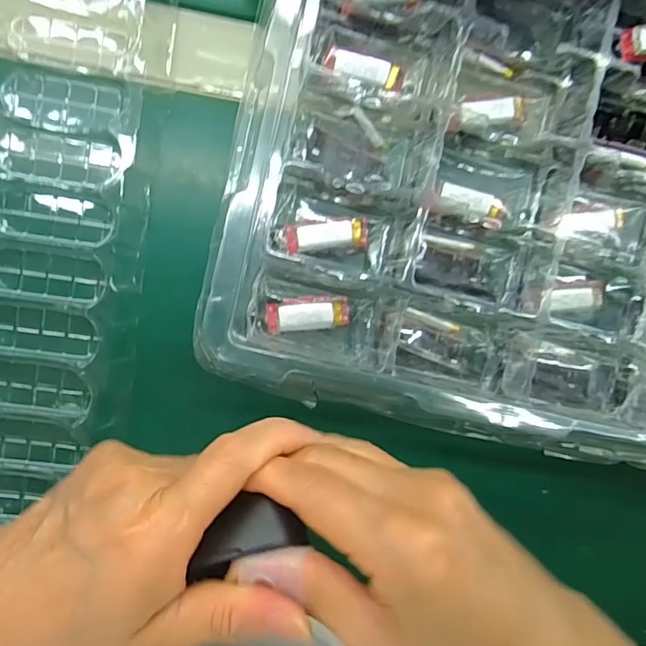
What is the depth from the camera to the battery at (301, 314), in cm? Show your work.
Opposite edges: (264, 318), (350, 311)
True size across the line of sight ≈ 4.5 cm
Size in the image = √((350 − 264)² + (318 − 311)²) = 86 px
Focal length ≈ 500 px
Depth = focal length × true size / size in the image = 500 × 4.5 / 86 = 26.2 cm
